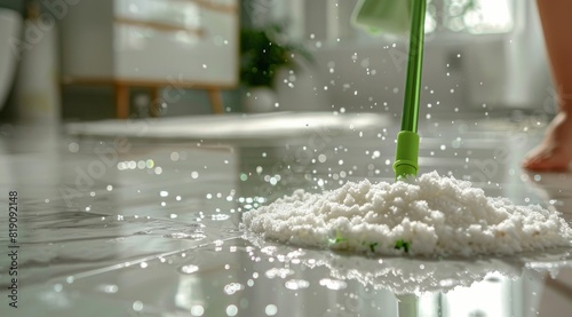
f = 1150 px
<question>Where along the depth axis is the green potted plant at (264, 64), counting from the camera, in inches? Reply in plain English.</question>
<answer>The estimated depth of the green potted plant at (264, 64) from the camera is 190.8 in.</answer>
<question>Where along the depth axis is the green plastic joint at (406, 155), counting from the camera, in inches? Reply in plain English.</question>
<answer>The estimated depth of the green plastic joint at (406, 155) from the camera is 74.7 in.</answer>
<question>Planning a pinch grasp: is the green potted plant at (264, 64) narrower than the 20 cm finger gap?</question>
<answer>no</answer>
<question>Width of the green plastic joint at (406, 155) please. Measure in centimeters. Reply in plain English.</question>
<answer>Measured across, the green plastic joint at (406, 155) comes to 3.6 cm.</answer>
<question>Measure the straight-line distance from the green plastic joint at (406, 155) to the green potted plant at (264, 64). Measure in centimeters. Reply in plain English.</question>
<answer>The green plastic joint at (406, 155) and the green potted plant at (264, 64) are 299.0 cm apart.</answer>
